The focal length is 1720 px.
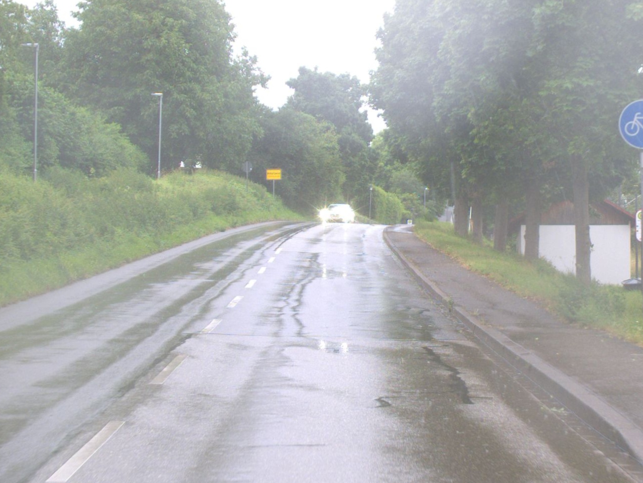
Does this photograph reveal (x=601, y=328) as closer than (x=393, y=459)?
No

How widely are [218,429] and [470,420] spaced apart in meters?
2.04

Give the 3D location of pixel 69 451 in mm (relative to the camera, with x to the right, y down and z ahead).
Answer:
(-1683, 1391, 11491)

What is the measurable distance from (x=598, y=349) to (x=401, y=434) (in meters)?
6.59

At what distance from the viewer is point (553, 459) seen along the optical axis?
11.3m

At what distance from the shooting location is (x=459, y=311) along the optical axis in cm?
2826

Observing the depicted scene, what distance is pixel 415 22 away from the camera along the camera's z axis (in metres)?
56.6

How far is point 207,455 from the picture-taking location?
11404 millimetres

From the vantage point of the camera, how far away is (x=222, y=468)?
10.7 m

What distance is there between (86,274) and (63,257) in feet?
2.54

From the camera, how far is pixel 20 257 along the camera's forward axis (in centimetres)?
3166

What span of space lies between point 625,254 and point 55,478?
69.4 metres

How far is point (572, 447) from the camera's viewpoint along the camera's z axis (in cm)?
1209

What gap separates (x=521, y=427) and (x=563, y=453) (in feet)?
4.66

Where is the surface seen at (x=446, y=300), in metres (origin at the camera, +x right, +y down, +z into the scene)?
(2.25, 1.06, 30.94)

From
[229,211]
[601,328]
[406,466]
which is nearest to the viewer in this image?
[406,466]

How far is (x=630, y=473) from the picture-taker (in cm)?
1071

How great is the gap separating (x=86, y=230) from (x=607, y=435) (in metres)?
29.9

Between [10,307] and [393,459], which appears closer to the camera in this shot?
[393,459]

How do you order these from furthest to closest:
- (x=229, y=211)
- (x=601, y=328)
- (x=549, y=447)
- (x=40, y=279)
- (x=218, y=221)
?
1. (x=229, y=211)
2. (x=218, y=221)
3. (x=40, y=279)
4. (x=601, y=328)
5. (x=549, y=447)

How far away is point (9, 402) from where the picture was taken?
14380mm

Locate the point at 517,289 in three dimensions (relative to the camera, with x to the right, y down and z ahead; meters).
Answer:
(3.79, 0.92, 33.19)

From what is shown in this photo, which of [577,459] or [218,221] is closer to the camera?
[577,459]
